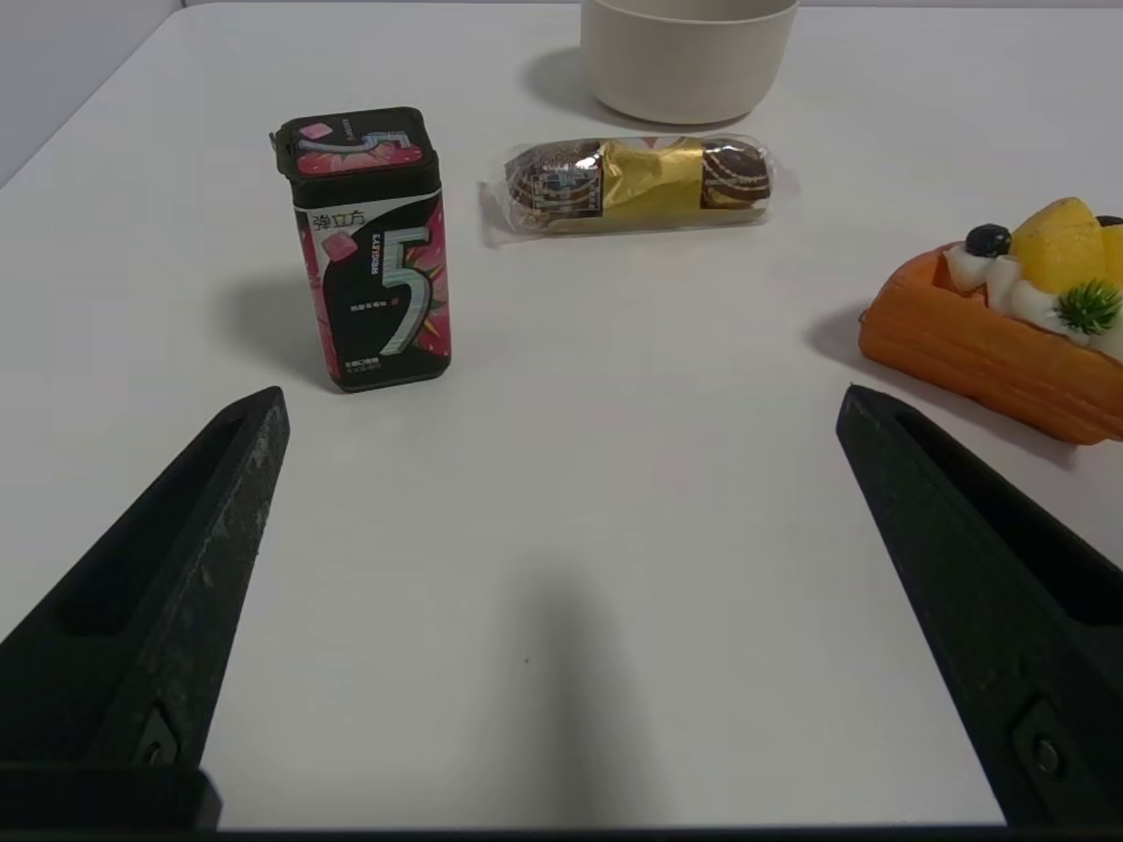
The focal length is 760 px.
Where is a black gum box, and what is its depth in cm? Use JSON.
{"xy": [359, 165], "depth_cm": 20.3}
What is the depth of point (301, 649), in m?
0.191
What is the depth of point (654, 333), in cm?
27.7
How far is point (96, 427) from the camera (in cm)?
24.4
